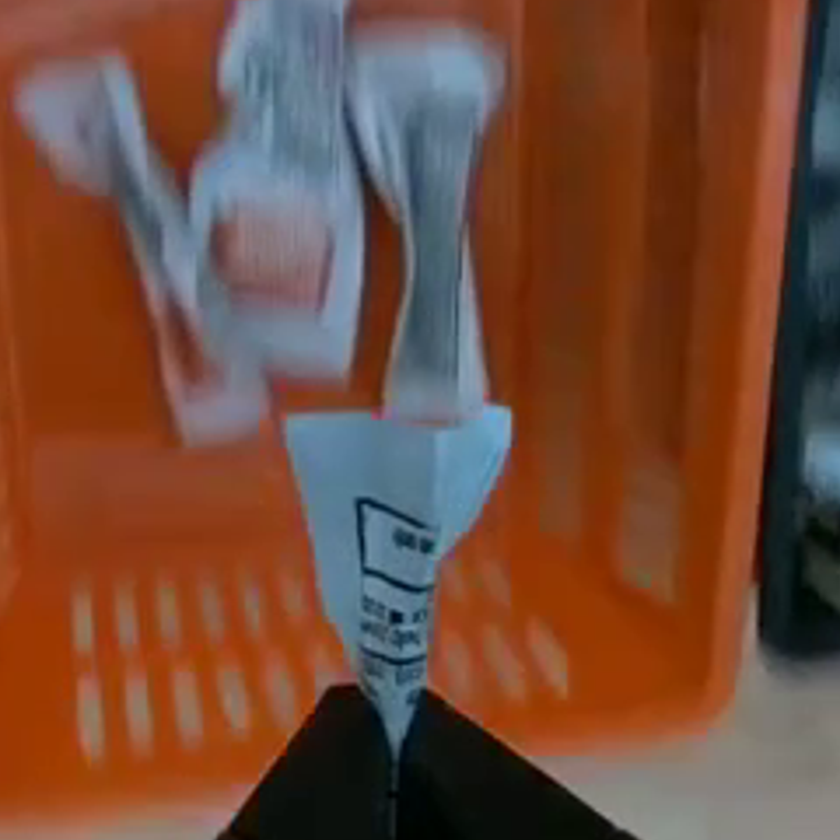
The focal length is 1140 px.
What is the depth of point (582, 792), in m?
0.230
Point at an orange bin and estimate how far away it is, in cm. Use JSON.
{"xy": [124, 656], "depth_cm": 17.5}
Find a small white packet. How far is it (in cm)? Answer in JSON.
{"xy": [425, 64], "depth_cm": 17.3}
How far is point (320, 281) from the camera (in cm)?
18.2
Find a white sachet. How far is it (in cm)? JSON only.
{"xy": [75, 96], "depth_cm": 16.9}
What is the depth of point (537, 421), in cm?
19.3
